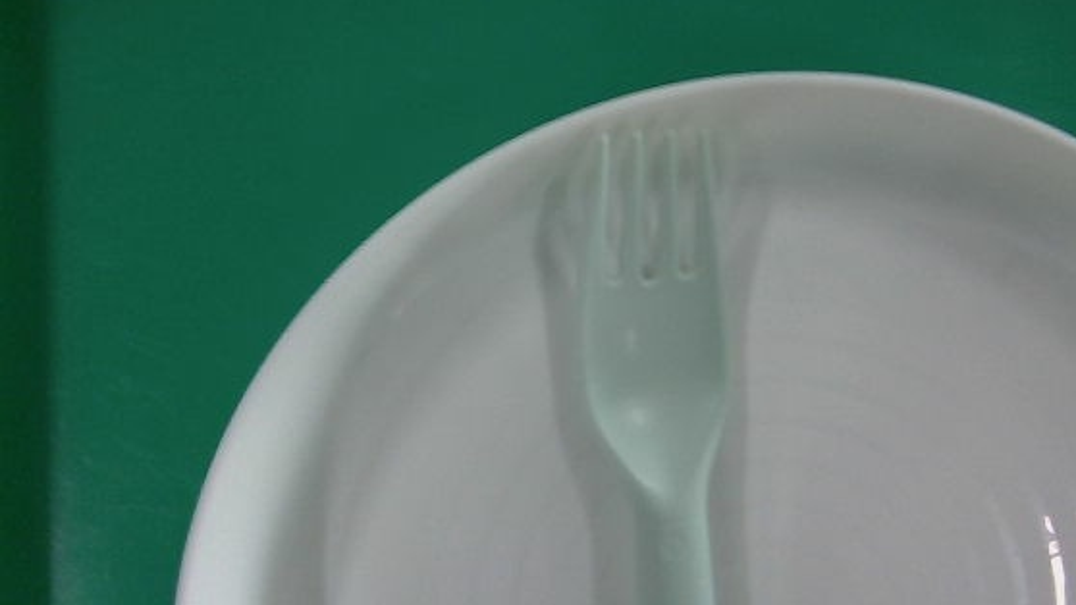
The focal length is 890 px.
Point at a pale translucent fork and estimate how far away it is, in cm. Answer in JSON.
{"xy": [652, 315], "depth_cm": 15.1}
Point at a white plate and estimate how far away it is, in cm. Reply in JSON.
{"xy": [974, 492], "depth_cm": 15.6}
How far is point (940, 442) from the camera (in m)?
0.156
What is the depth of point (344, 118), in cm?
15.4
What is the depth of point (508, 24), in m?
0.154
